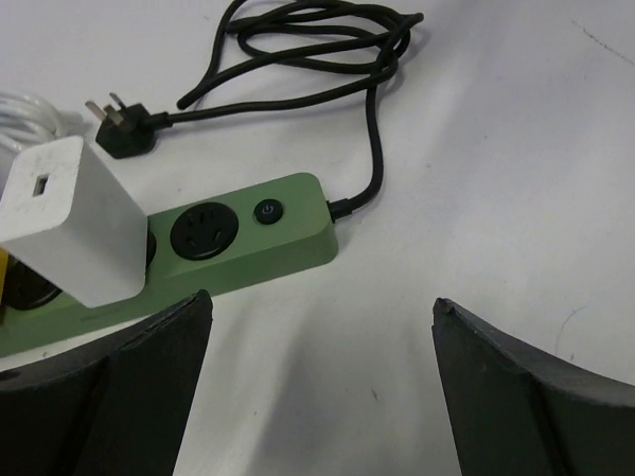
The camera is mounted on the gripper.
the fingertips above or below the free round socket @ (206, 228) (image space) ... below
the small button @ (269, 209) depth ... 22cm
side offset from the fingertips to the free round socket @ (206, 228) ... left: 6cm
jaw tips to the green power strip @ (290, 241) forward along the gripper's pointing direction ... 6cm
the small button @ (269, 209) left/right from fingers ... left: 3cm
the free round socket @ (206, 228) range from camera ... 22cm
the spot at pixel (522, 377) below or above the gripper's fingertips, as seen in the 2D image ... below
